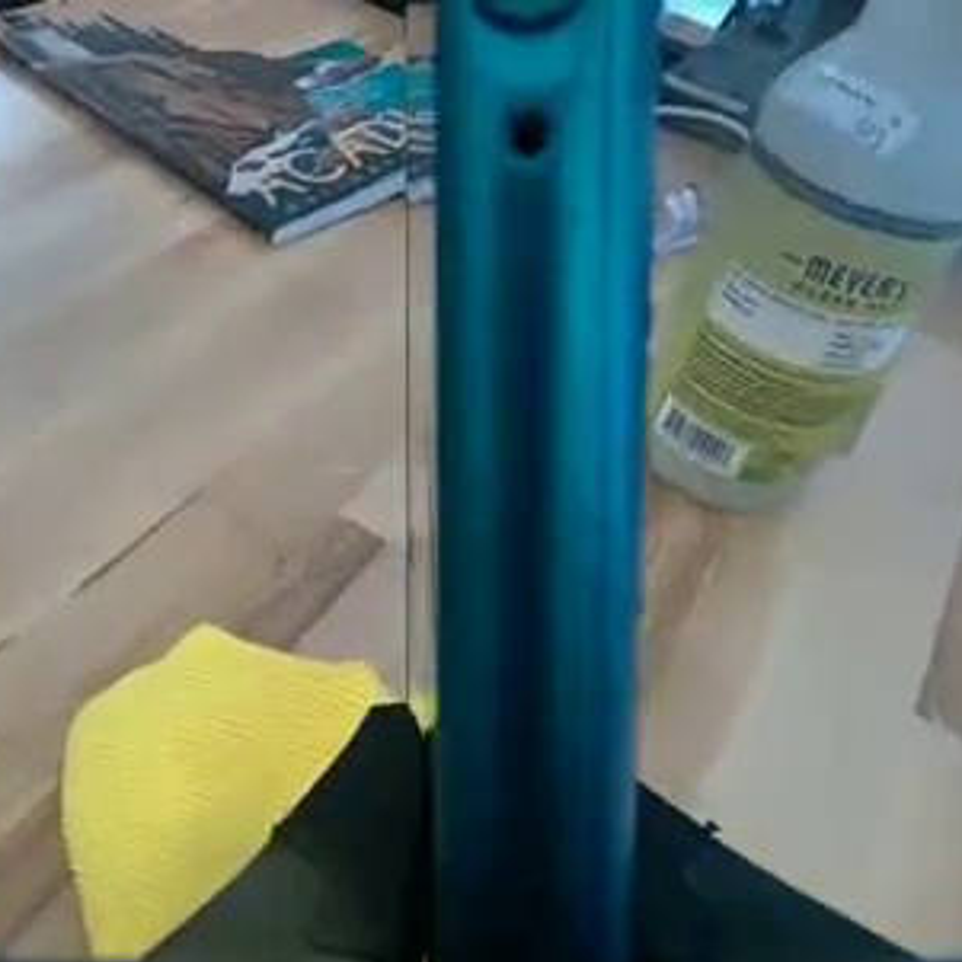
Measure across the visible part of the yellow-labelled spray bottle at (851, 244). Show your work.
Real span ~ 6.7 cm
Edges: (726, 182), (935, 286)
Span in the image = sqrt((935 - 726)**2 + (286 - 182)**2) = 233 px
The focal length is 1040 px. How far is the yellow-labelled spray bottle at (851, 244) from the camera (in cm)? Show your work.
Depth = focal length * real span / span in the image = 1040 * 6.7 / 233 = 29.9 cm
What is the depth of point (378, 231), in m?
0.46
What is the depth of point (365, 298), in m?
0.42
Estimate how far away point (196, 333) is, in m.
0.39
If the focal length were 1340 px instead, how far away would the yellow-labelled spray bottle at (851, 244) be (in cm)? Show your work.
Depth = focal length * real span / span in the image = 1340 * 6.7 / 233 = 38.5 cm
